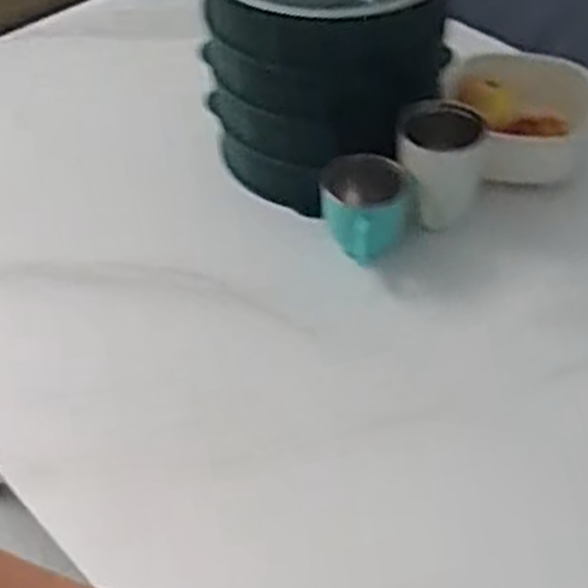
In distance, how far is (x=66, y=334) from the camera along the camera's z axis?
2.710 feet

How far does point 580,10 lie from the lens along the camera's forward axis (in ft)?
3.446

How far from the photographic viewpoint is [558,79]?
2.933ft

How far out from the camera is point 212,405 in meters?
0.768

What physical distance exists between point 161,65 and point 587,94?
495 mm

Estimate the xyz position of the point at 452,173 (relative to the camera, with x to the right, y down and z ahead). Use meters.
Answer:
(0.149, -0.109, 0.816)

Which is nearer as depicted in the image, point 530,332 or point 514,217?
point 530,332

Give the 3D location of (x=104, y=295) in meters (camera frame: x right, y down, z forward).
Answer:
(-0.181, 0.005, 0.839)

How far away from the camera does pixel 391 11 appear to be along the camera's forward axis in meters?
0.741

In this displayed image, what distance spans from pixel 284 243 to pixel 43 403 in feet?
0.907

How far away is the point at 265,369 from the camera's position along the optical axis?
783 millimetres

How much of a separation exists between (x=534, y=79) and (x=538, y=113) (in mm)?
46

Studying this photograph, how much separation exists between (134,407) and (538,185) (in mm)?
451

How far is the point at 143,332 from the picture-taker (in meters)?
0.819

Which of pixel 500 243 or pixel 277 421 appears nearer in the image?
pixel 277 421

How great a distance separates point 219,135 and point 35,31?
0.343 meters

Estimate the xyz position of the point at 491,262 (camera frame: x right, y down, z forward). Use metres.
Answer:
(0.190, -0.027, 0.826)

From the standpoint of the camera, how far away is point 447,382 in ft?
2.383

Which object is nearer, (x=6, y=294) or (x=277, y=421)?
(x=277, y=421)

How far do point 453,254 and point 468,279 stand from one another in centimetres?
3.3

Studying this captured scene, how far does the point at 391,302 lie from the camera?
2.631 ft
